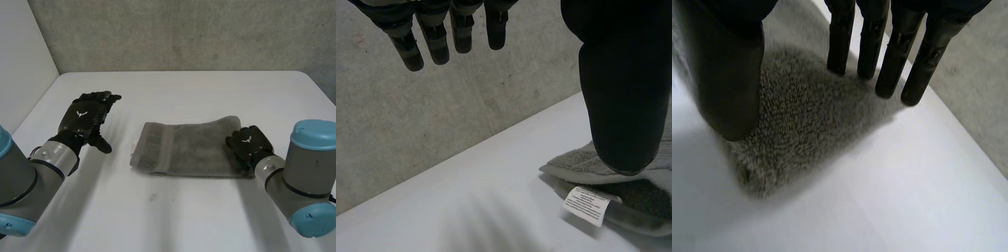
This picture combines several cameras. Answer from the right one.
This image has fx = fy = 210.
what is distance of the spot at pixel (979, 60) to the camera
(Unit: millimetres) Close to 534 millimetres.
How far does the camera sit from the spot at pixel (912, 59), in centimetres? Somewhere near 62.1 centimetres.
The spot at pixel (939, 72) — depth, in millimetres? The camera is 593 millimetres from the spot at pixel (939, 72).
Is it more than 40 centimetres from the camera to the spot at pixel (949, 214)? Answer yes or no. No.
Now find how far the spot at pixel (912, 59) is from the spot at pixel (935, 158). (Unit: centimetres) Somewhere around 41.1 centimetres.
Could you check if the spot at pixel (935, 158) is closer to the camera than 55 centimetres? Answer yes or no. Yes.
